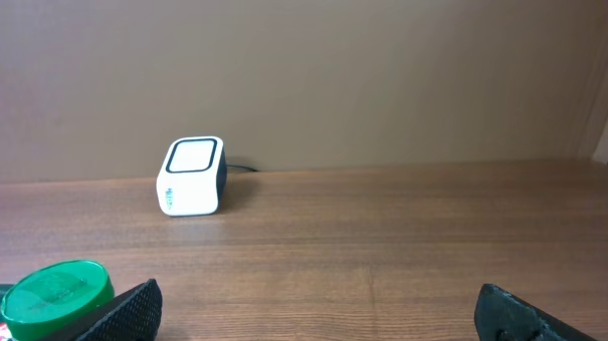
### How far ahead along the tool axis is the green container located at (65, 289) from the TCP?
Still 0.118 meters.

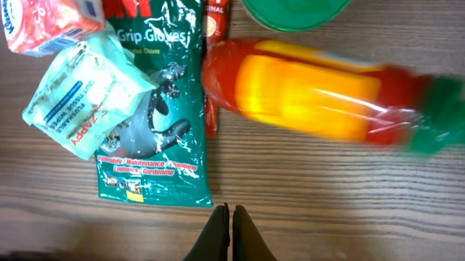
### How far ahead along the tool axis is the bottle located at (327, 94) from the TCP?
Still 0.046 meters.

